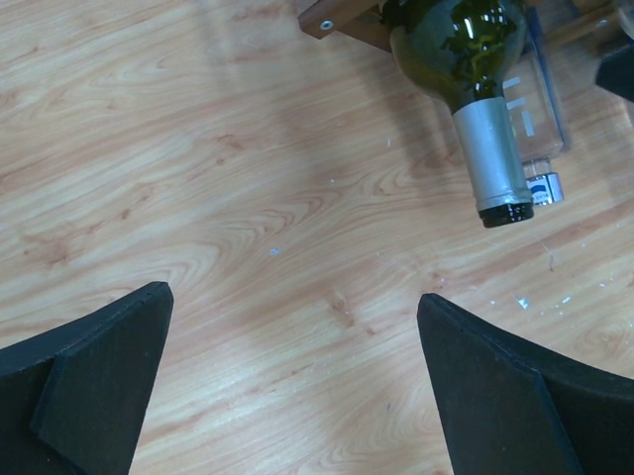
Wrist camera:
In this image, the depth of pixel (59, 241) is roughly 0.36 metres.
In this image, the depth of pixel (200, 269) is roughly 0.37 metres.
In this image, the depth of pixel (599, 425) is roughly 0.06 metres.
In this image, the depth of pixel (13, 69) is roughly 0.37 metres.
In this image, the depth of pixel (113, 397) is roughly 0.10 metres.
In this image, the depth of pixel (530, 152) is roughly 0.31 metres.
